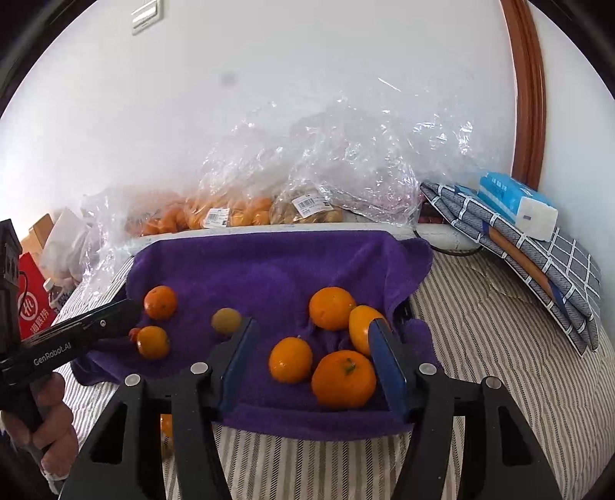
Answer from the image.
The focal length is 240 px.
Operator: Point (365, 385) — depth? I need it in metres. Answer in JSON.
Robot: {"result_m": 0.129}
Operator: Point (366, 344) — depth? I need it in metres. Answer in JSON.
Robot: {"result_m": 0.158}
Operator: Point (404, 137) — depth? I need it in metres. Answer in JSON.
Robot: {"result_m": 0.234}
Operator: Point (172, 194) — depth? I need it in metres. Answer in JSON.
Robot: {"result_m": 0.420}
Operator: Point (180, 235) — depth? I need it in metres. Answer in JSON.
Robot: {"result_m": 0.316}
